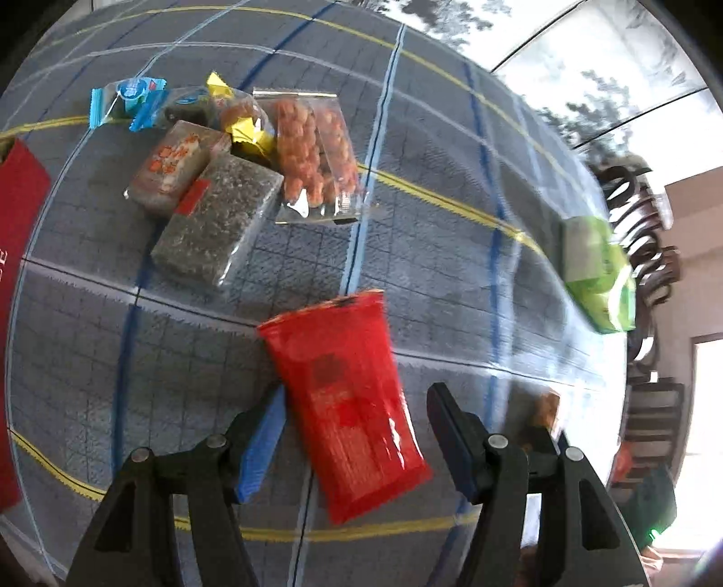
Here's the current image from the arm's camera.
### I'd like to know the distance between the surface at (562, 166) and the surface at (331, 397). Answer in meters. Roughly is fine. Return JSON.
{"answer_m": 0.48}

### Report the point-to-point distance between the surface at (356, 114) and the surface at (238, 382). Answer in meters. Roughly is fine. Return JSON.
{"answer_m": 0.19}

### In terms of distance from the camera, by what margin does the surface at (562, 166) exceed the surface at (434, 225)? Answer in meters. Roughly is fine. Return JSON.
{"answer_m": 0.14}

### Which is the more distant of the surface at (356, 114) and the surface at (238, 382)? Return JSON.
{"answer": "surface at (356, 114)"}

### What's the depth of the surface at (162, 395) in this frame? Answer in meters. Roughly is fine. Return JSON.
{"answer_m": 0.10}

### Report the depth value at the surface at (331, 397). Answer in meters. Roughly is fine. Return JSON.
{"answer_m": 0.12}

